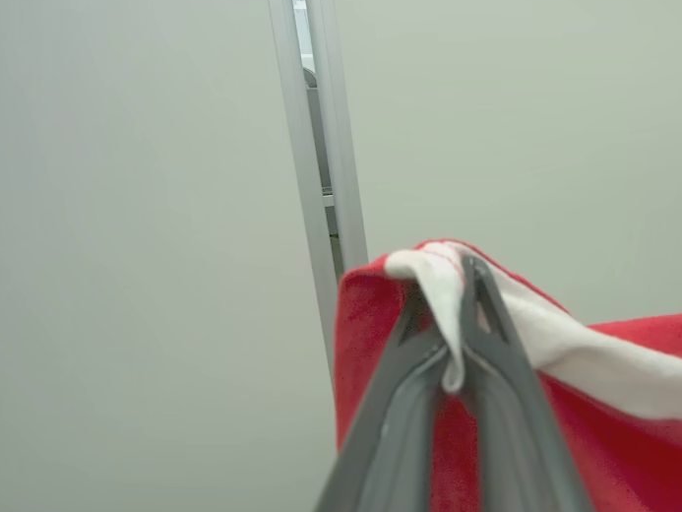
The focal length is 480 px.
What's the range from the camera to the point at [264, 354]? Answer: That's 27.3 in.
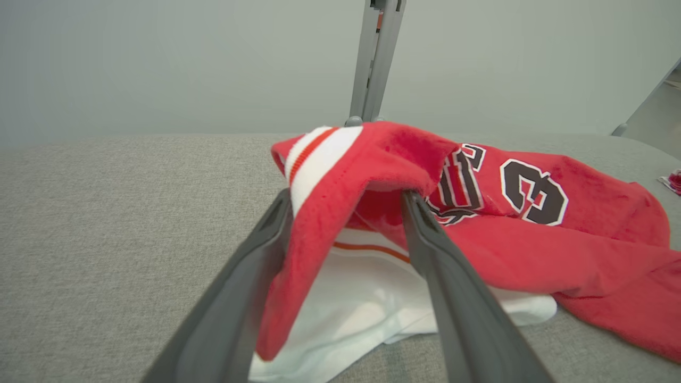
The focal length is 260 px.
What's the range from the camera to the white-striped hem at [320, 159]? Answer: That's 3.9 in.
